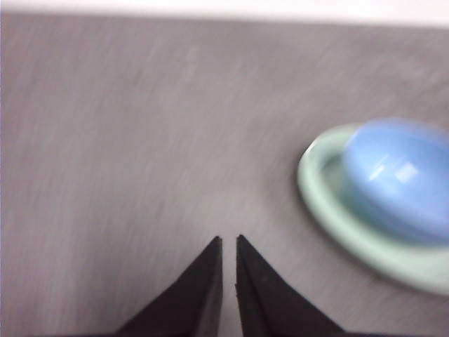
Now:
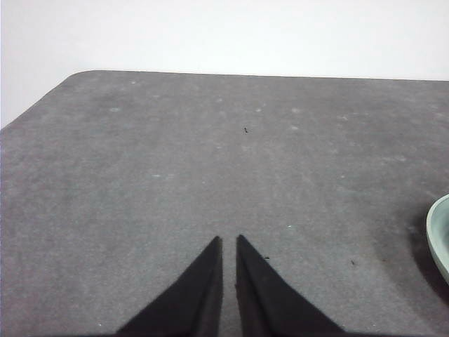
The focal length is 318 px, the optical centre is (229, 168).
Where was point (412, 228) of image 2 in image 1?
[292, 167]
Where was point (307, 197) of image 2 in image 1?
[200, 145]
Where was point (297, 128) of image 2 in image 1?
[193, 70]
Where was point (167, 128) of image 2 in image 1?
[42, 73]
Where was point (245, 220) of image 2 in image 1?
[136, 175]
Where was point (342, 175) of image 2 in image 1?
[235, 120]
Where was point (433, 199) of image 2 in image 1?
[313, 137]
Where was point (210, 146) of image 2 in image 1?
[96, 94]
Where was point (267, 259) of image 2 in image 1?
[157, 213]
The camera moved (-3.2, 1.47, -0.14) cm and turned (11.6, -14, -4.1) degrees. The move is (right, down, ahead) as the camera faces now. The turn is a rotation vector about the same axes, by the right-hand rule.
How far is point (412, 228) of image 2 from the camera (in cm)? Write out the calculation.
In image 1: (292, 167)
Lens distortion: small
Corrected for the turn = (292, 167) rotated by (-11.6, 14, 4.1) degrees = (379, 243)
Shift in x = 379 - 412 = -33 px
Pixels from centre = 379 - 229 = 150 px
Depth = (focal length * move right - pixels from centre * move ahead) / shift = (318 * (-3.2) - 150 * (-0.14)) / (-33) = (-1017.6 - (-21)) / (-33) = -996.6 / (-33) = 30.2 cm
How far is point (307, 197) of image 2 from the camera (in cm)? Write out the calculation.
In image 1: (200, 145)
Lens distortion: small
Corrected for the turn = (200, 145) rotated by (-11.6, 14, 4.1) degrees = (278, 211)
Shift in x = 278 - 307 = -29 px
Pixels from centre = 278 - 229 = 49 px
Depth = (focal length * move right - pixels from centre * move ahead) / shift = (318 * (-3.2) - 49 * (-0.14)) / (-29) = (-1017.6 - (-6.86)) / (-29) = -1010.74 / (-29) = 34.9 cm
